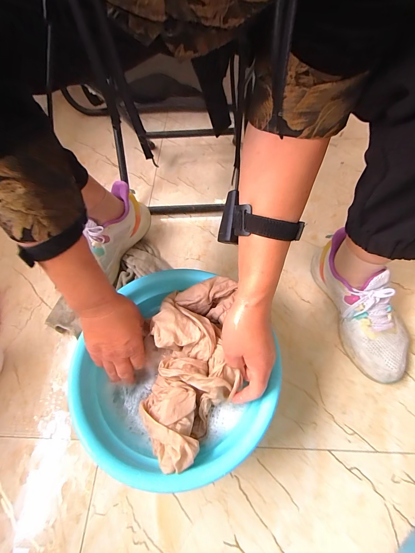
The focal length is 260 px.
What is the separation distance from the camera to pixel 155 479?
0.316 m

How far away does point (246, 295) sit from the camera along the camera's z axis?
12.01 inches

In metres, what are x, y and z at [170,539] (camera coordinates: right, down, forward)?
(-0.053, 0.377, 0.377)

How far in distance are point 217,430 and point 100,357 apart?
198mm

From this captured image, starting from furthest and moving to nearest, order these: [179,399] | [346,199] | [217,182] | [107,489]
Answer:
[217,182]
[346,199]
[107,489]
[179,399]

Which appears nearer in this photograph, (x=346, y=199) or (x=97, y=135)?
(x=346, y=199)

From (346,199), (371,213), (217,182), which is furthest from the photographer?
(217,182)

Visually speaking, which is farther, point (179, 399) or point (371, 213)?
point (179, 399)

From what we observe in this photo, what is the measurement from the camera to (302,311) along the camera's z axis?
527 millimetres

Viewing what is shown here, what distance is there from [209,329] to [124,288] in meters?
0.169

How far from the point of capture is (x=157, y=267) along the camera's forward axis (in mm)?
577

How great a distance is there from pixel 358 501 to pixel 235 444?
0.232m

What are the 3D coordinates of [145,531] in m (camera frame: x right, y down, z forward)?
(-0.091, 0.371, 0.382)

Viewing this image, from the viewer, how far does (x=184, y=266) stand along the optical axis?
598mm

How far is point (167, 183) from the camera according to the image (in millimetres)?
744

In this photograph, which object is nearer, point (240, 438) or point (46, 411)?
point (240, 438)

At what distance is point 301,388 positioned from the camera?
46.1 cm

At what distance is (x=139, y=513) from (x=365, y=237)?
511 mm

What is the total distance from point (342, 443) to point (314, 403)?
67 millimetres

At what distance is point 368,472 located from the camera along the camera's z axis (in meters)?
0.401

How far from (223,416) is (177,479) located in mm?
99

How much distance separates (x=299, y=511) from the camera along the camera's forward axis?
15.04 inches

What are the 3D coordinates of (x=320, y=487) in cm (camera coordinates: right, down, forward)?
(17.0, 31.7, 39.4)
